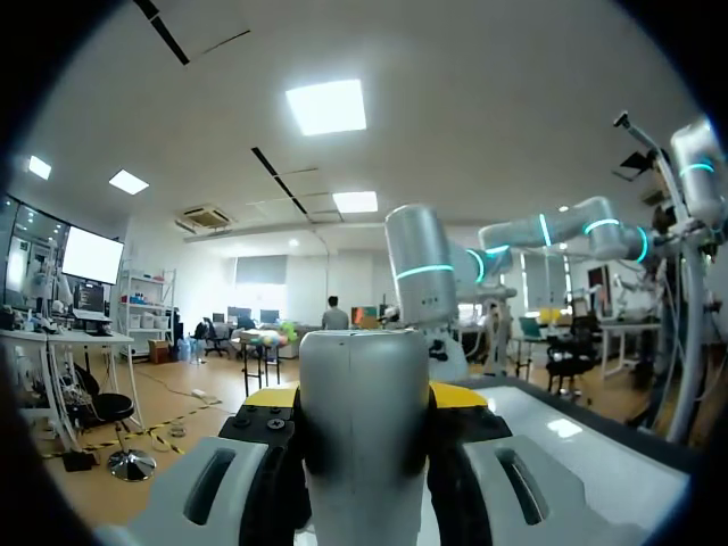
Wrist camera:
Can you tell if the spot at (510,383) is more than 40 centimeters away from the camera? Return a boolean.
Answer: True
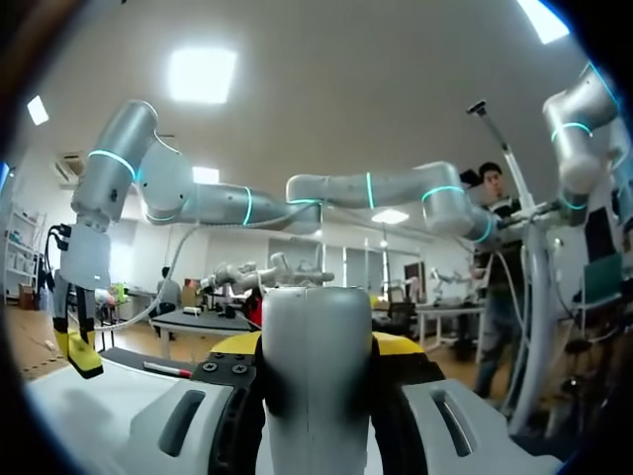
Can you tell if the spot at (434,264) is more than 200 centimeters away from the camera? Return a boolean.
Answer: True
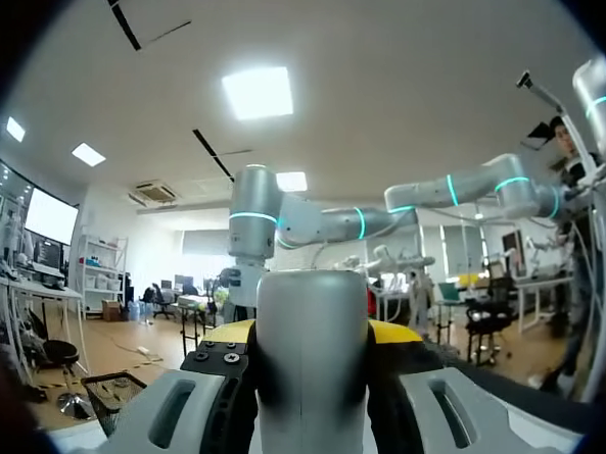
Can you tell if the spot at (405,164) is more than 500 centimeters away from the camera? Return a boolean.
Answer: False
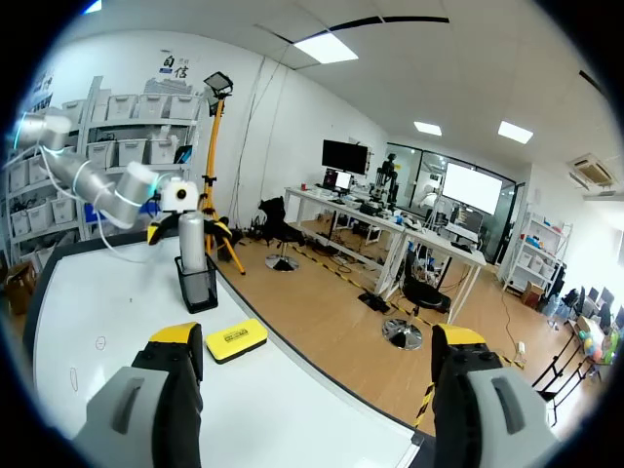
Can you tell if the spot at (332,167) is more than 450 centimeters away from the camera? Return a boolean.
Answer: False
